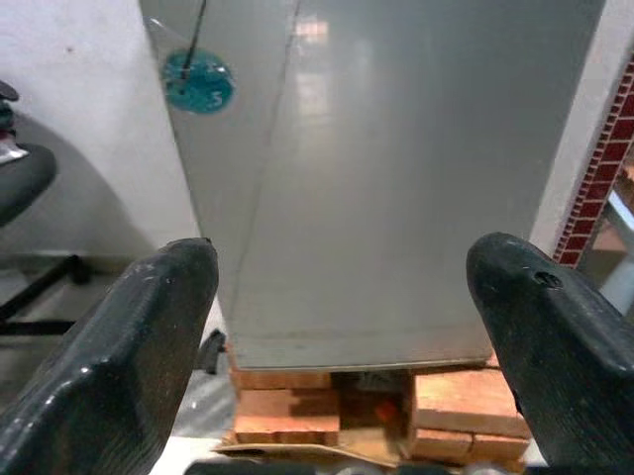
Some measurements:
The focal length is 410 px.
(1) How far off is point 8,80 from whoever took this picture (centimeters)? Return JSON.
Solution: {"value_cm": 90.9}
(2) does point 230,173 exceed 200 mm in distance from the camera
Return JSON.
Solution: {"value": true}
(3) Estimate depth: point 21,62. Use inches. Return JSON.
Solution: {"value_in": 34.9}
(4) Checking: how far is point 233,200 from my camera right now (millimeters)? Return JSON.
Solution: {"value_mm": 496}
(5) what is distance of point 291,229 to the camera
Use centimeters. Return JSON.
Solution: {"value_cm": 52.2}
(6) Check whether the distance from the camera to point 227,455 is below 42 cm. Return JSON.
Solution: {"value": false}
